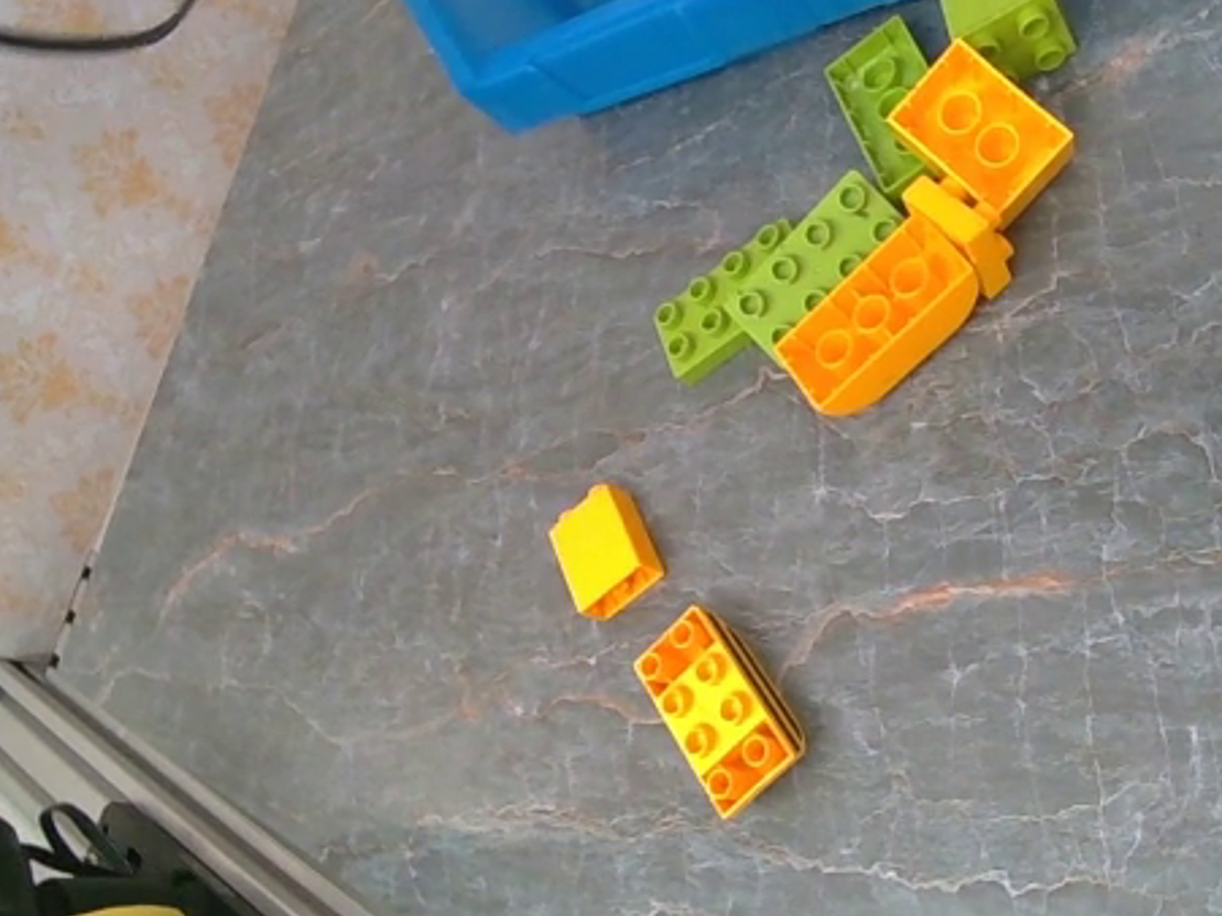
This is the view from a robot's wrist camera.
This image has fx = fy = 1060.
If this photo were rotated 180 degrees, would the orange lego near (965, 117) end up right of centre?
No.
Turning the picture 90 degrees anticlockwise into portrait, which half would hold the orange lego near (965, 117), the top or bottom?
Top.
